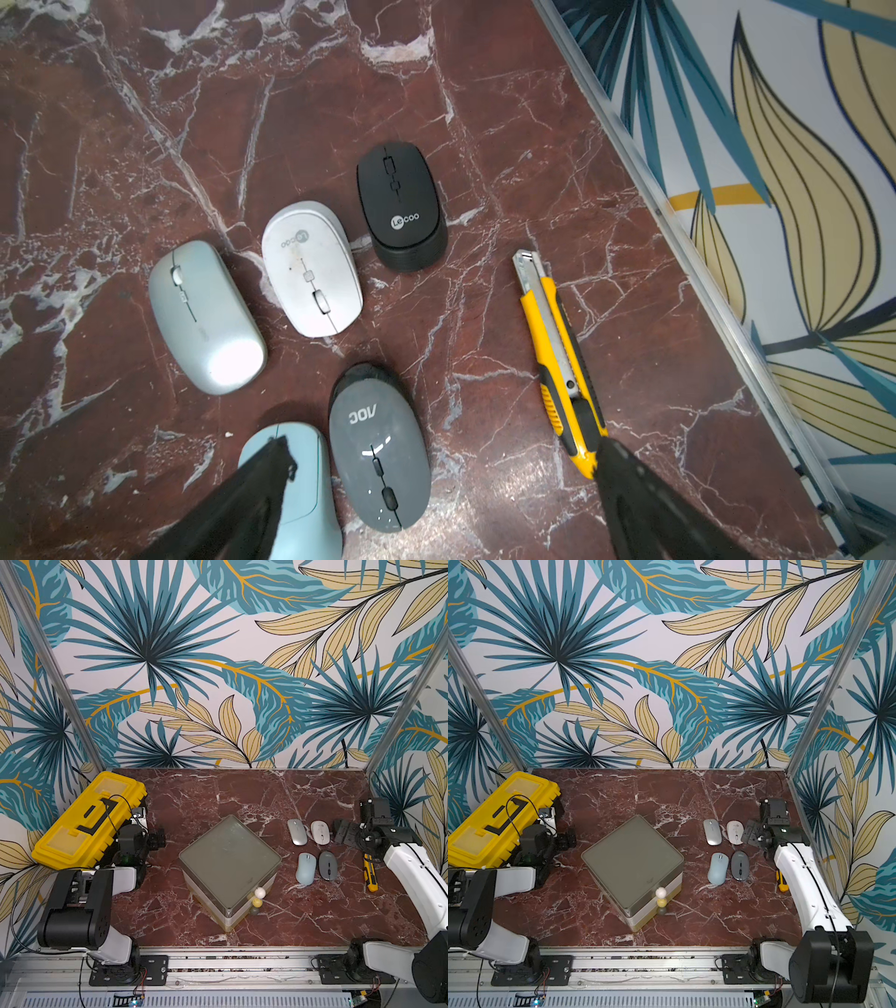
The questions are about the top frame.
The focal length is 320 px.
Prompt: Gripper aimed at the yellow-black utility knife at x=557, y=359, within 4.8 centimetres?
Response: Nope

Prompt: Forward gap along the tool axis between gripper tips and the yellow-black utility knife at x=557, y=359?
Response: Still 117 millimetres.

